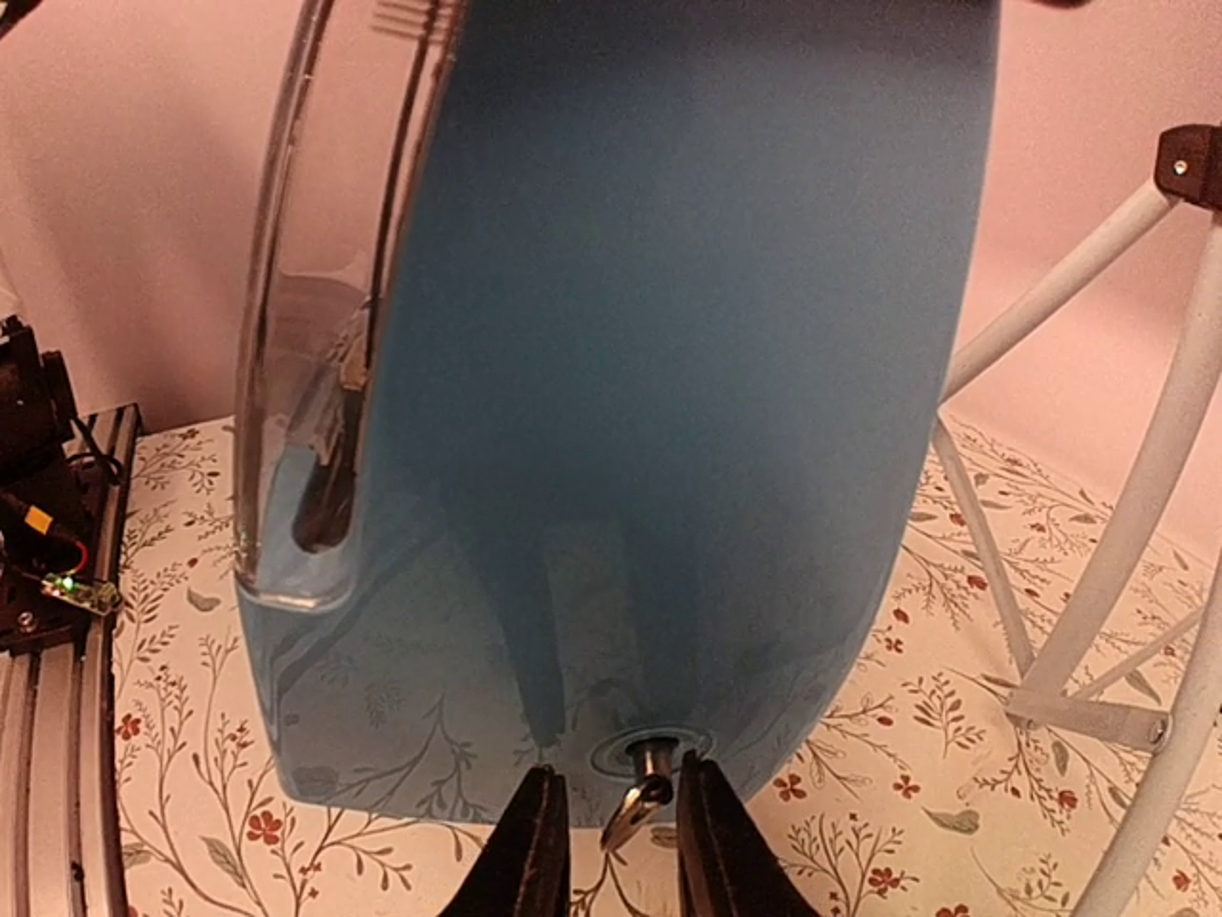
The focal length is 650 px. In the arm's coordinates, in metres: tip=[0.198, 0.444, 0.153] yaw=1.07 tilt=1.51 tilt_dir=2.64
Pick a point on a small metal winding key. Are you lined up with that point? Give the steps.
Small metal winding key: at (638, 789)
Where the gripper would land if it went straight down: (622, 787)
Gap right in the picture: about 0.003 m
Gap up in the picture: about -0.001 m
Picture right, in the arm's axes = (cos(yaw), sin(yaw)) = (cos(1.07), sin(1.07)) = (0.480, 0.877)
Picture up, in the arm's axes = (-sin(yaw), cos(yaw)) = (-0.877, 0.480)
Move = gap right * picture right + gap up * picture up = 0.003 * (0.480, 0.877) + (-0.001) * (-0.877, 0.480) = (0.002, 0.002) m
Target = tip + move = (0.198, 0.444) + (0.002, 0.002) = (0.200, 0.446) m
Length of the move = sqrt(0.002^2 + 0.002^2) = 0.003 m
Lined up (within 0.02 m)? 0.003 < 0.02, so yes
